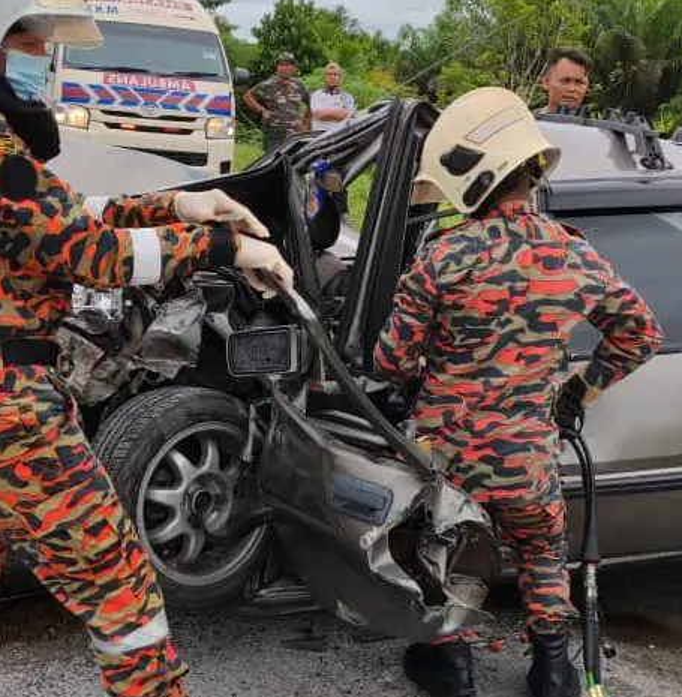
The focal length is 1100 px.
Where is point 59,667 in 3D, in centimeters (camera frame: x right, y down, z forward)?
(-86, 98, 331)

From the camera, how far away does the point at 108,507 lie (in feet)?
8.45

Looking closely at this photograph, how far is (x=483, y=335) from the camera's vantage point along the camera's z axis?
300 cm

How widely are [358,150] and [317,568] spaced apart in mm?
1357

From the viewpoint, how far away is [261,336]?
2.95m

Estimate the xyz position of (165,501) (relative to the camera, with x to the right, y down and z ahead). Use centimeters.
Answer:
(-54, 47, 337)

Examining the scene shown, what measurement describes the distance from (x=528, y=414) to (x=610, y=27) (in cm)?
2188

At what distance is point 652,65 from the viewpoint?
23495mm

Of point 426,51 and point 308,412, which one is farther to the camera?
point 426,51

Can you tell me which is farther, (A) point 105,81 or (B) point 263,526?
(A) point 105,81

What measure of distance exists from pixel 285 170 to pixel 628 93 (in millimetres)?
21546

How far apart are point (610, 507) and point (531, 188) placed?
1.15 m

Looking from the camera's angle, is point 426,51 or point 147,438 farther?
point 426,51

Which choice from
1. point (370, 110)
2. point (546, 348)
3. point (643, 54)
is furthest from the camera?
point (643, 54)

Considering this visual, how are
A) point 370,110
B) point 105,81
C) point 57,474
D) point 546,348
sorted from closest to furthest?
point 57,474 < point 546,348 < point 370,110 < point 105,81

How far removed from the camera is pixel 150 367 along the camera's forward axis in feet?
11.5

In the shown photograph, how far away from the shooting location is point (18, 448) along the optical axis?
245 centimetres

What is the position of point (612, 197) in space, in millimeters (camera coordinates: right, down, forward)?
(889, -497, 3688)

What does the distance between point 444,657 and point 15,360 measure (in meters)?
1.62

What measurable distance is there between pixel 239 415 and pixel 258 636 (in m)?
0.76

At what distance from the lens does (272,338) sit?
2947 millimetres

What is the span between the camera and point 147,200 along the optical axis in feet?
8.98

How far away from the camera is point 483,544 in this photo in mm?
3402
